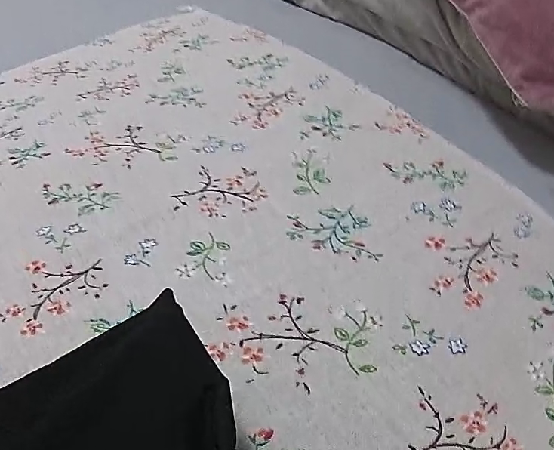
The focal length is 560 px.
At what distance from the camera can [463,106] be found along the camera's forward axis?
40.9 centimetres

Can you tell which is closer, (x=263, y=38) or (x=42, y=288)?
(x=42, y=288)

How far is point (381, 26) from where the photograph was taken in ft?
1.611

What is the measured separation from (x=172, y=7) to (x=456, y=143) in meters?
0.389

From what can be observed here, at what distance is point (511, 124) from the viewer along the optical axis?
391 mm

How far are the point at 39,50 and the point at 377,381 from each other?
49.6 centimetres

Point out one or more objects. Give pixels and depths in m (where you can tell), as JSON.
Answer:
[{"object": "floral cloth", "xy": [315, 209], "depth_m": 0.301}, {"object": "black pants", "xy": [58, 428]}]

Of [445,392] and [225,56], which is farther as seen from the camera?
[225,56]

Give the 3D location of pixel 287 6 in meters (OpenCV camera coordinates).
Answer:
(0.016, -0.240, 0.587)

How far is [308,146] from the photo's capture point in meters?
0.348

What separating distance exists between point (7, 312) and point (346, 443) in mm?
167

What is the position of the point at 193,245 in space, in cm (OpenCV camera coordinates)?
(-4.1, 1.0, 27.8)

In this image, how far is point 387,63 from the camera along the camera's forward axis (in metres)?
0.461

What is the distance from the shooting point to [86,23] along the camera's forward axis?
59.1 centimetres

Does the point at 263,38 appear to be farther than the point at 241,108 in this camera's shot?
Yes

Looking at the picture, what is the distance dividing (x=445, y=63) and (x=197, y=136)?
0.696 ft

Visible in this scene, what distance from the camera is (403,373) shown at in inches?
8.55

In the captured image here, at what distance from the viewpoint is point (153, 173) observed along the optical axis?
12.93 inches
